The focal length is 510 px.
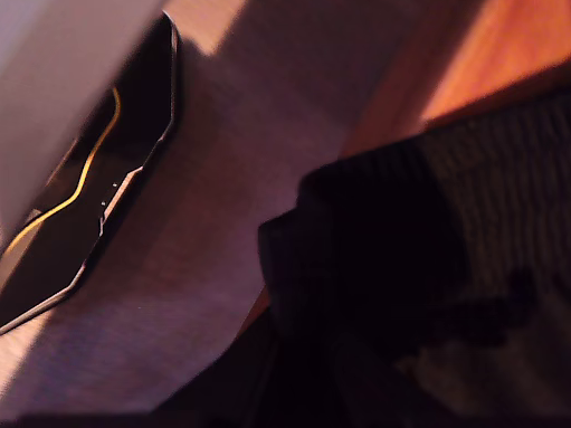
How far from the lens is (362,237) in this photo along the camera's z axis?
0.146 m

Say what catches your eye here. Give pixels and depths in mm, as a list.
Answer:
- shorts (507,193): 153 mm

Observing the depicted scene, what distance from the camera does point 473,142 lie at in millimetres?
149

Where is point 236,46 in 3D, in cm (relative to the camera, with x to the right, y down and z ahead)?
(-6.0, -20.5, 61.8)

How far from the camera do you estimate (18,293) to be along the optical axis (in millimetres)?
537

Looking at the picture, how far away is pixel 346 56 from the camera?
66.4cm

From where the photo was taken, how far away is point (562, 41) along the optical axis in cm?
16.3

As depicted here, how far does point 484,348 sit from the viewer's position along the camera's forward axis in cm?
16.5

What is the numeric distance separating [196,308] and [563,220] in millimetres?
523

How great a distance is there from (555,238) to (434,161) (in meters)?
0.051

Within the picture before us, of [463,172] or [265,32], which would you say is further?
[265,32]

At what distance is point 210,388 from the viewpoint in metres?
0.079

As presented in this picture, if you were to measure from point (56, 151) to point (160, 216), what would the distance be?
508mm

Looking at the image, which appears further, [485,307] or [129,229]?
[129,229]

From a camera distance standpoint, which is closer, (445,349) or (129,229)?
(445,349)

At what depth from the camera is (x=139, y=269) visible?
60.5 cm

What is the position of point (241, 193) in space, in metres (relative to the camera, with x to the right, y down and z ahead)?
(-0.055, -0.025, 0.635)

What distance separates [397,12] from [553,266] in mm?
596
